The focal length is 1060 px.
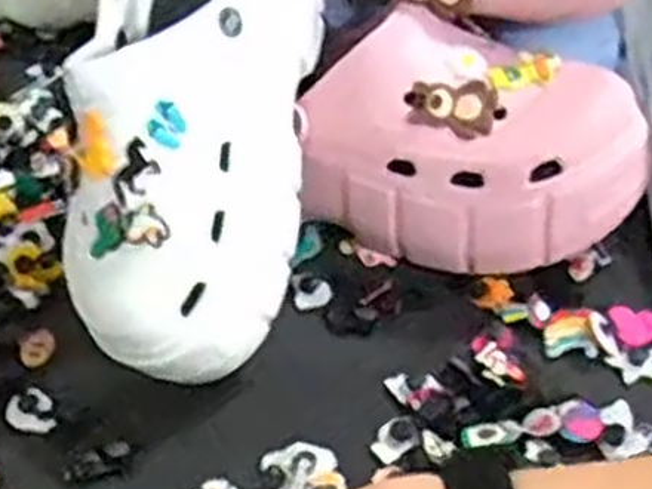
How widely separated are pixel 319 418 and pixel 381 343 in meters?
0.059

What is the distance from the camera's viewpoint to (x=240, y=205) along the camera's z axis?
1.712 ft

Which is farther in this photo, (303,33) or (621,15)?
(621,15)

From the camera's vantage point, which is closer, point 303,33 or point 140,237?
point 140,237

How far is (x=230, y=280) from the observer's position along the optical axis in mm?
514

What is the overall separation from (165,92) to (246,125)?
0.048 meters

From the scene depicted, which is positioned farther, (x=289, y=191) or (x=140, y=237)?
(x=289, y=191)

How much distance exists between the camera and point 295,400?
0.533 meters

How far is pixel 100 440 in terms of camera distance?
520 mm

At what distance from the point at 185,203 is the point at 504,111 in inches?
6.71

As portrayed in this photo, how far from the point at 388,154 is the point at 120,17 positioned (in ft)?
0.521

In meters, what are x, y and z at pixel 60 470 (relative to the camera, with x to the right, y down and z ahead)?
(-0.128, 0.109, 0.509)

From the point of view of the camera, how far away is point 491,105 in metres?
0.546

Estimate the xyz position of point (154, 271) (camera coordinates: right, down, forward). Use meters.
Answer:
(-0.079, 0.013, 0.492)

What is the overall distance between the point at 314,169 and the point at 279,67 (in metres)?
0.063

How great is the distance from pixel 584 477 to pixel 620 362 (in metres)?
0.218

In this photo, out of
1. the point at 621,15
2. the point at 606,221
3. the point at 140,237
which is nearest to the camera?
the point at 140,237

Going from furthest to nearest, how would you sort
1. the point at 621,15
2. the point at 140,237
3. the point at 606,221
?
the point at 621,15 > the point at 606,221 > the point at 140,237

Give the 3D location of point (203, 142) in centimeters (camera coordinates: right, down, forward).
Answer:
(-5.8, -4.8, 50.8)

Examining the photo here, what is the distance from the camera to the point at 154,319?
1.622 feet

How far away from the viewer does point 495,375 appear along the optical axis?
504 mm

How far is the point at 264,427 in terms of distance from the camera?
52.1 centimetres

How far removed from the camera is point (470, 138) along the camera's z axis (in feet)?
1.782
